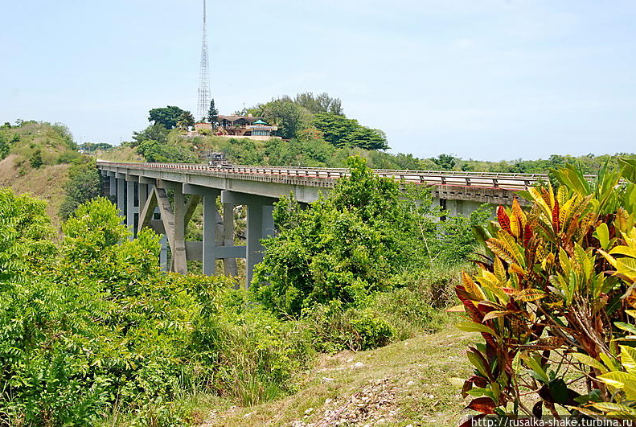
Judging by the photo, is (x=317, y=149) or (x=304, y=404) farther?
(x=317, y=149)

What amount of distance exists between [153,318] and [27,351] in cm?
251

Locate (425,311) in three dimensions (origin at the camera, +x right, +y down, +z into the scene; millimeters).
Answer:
(1902, 1732, 10080)

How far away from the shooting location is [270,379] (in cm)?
742

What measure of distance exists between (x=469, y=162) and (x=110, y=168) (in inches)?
1518

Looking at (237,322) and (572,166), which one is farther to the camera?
(237,322)

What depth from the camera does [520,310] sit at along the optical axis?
2.08 metres

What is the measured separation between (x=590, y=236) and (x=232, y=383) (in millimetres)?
6003

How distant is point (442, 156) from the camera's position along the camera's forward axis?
47320 mm

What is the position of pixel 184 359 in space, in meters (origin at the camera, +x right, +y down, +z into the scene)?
(-1.96, 2.14, 8.37)

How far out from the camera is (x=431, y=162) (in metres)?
51.6

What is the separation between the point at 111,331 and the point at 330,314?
377 centimetres

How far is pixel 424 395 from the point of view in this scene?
17.5 ft

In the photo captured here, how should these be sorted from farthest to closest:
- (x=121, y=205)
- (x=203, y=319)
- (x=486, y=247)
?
1. (x=121, y=205)
2. (x=203, y=319)
3. (x=486, y=247)

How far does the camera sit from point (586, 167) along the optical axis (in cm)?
557

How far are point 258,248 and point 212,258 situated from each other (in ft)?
18.2

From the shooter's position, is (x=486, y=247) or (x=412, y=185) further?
(x=412, y=185)

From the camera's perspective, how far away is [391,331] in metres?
9.21

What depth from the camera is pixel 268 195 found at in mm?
27170

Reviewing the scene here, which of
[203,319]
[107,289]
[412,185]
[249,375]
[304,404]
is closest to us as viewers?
[304,404]

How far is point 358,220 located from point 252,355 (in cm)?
682

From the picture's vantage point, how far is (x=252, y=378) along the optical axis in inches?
292

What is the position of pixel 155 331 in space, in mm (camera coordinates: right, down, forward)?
(-2501, 1820, 8787)
